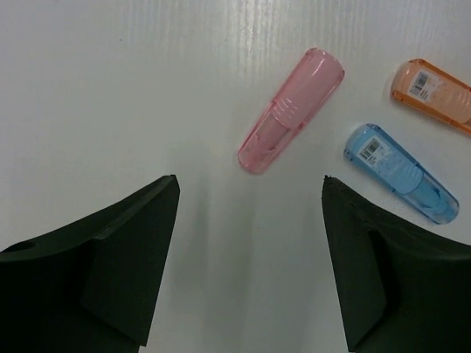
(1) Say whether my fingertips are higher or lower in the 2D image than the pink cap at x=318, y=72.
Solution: In the 2D image, the fingertips appear lower than the pink cap at x=318, y=72.
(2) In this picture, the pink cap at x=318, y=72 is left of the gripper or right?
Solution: Should be right.
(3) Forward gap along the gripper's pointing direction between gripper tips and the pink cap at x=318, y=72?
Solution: It's 0.08 meters.
